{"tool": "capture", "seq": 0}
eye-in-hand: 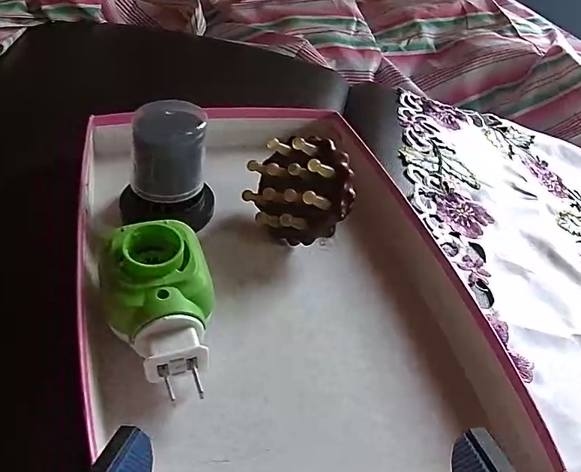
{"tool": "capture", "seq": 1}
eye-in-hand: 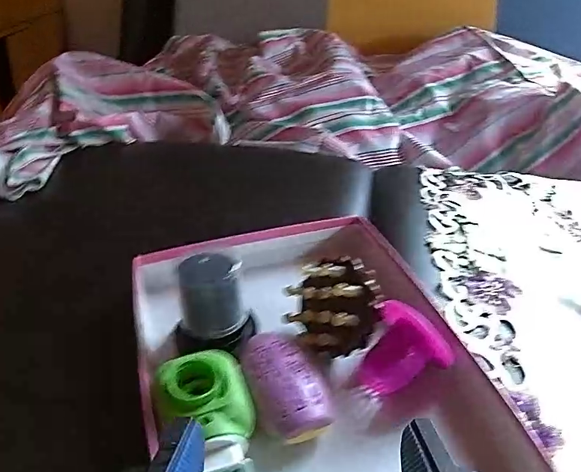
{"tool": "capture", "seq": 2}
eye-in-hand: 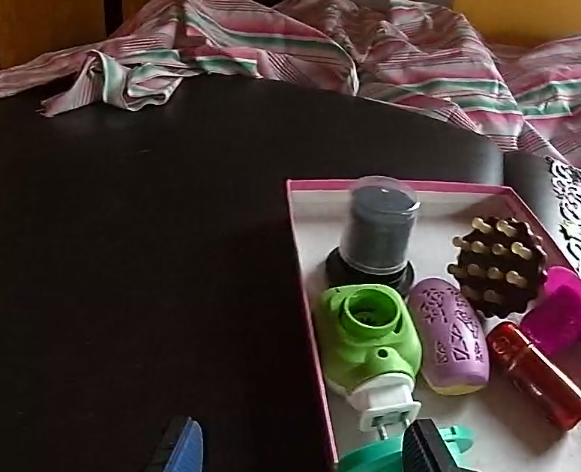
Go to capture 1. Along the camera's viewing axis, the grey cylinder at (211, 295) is 27.0 cm out.
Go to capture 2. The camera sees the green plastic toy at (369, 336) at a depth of 21.1 cm.
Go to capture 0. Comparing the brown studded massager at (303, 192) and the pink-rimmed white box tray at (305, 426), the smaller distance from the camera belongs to the pink-rimmed white box tray.
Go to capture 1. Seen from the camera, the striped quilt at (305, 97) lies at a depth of 74.1 cm.
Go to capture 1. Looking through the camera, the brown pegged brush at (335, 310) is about 27.9 cm away.
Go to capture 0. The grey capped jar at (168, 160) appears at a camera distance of 23.8 cm.
